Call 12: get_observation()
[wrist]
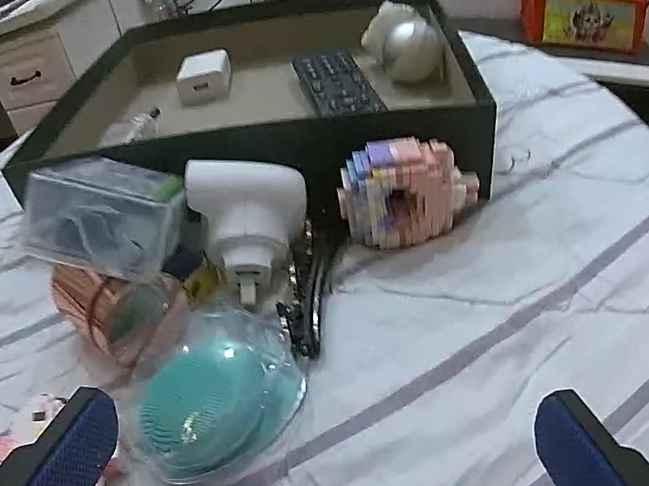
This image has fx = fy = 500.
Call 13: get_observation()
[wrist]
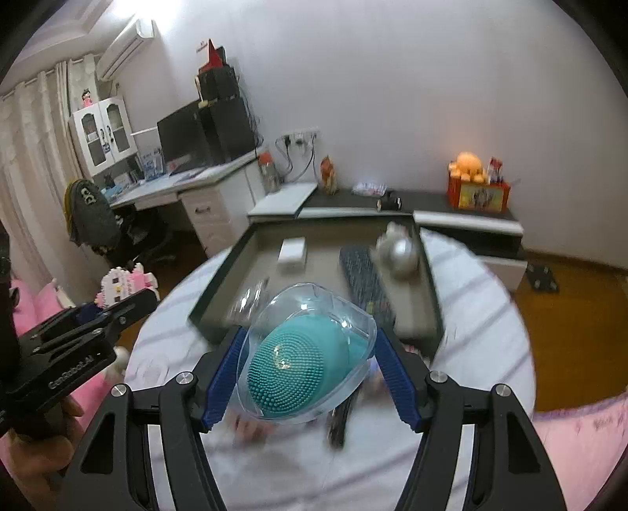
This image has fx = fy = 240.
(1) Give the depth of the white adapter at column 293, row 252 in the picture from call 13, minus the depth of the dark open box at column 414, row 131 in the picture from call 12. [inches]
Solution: 5.9
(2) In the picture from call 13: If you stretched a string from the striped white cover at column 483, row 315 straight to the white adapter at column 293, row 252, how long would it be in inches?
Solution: 11.5
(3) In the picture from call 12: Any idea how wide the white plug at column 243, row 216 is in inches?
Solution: 1.8
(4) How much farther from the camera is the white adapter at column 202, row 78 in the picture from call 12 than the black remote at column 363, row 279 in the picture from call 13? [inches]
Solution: 2.5
